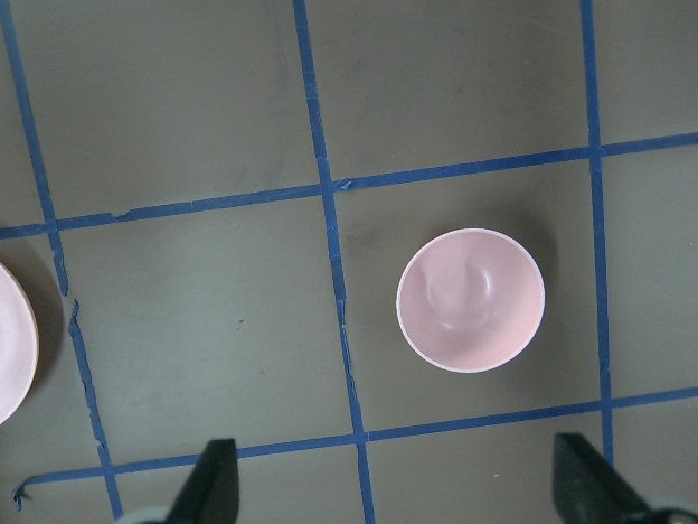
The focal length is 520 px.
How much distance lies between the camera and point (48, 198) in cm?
44.9

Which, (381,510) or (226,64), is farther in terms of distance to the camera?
(381,510)

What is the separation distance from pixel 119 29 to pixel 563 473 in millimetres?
451

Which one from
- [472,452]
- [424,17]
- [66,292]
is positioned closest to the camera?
[424,17]

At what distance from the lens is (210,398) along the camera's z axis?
0.484 m

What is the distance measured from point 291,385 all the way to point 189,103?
264 mm

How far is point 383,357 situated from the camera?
480 mm

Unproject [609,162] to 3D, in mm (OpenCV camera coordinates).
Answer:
(225, -86, 448)

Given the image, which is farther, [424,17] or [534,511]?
[534,511]

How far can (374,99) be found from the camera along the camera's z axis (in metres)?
0.437

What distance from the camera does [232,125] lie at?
1.442 feet

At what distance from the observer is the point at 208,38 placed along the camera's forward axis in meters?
0.427

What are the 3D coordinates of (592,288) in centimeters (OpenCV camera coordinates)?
(22.0, 2.4, 46.9)

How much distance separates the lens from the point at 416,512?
0.509 meters

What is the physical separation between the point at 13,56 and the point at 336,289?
331 millimetres

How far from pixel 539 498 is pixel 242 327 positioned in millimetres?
334

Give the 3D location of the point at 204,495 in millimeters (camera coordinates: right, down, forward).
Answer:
(-32, 52, 116)

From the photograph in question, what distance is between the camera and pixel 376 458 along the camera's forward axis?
498 millimetres

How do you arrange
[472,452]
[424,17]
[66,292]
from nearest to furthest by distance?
[424,17] → [66,292] → [472,452]

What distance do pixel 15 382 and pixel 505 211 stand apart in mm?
463

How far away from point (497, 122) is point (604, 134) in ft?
0.307

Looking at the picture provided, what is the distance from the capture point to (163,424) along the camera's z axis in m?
0.488

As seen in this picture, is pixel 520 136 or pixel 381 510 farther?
pixel 381 510
